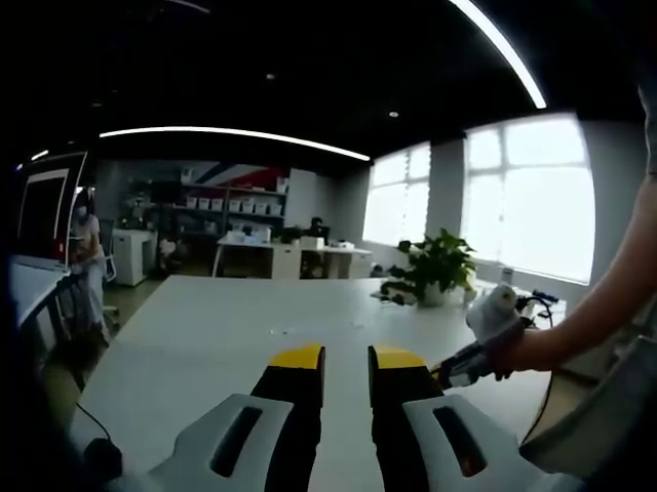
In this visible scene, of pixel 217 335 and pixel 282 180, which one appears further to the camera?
pixel 282 180

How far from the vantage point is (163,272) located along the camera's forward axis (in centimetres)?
263.8

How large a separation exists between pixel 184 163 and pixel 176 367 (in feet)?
16.681

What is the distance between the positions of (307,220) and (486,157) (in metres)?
3.915

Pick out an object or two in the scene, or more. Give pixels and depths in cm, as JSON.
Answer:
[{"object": "table", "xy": [205, 319], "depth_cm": 52.9}, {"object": "potted plant", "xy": [439, 269], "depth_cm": 93.8}]

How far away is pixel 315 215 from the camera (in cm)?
510.8

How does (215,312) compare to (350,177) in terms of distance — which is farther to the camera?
(350,177)

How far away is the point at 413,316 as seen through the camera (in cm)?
76.4

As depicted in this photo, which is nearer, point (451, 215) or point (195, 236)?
point (451, 215)

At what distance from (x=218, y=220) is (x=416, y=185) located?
12.909 feet

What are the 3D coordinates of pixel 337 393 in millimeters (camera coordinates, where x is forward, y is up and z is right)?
(336, -260, -6)

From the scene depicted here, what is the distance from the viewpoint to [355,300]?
90.4 centimetres

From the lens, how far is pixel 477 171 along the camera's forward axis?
242.8 cm

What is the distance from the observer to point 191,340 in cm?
40.1

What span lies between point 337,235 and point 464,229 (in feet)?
10.938

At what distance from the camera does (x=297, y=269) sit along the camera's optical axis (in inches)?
117.54

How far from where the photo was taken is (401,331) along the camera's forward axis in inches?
24.78

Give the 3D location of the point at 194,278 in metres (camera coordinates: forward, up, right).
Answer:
(0.886, -0.135, -0.717)
